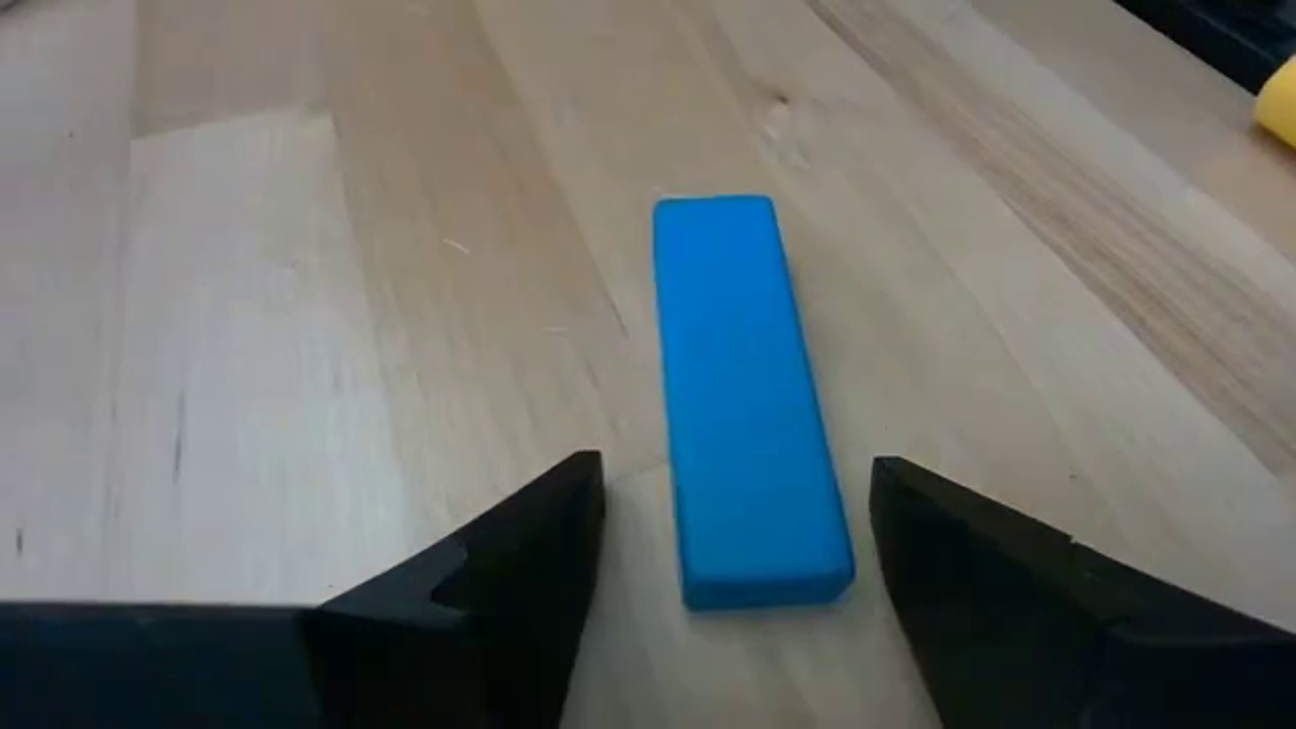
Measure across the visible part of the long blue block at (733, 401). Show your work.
Real size: about 2.3 cm
Edge pixels: (667, 407), (815, 394)
Size in the image = sqrt((815 - 667)^2 + (407 - 394)^2) = 149 px
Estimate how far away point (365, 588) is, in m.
0.06
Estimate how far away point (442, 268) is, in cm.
13.3
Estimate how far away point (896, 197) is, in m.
0.15
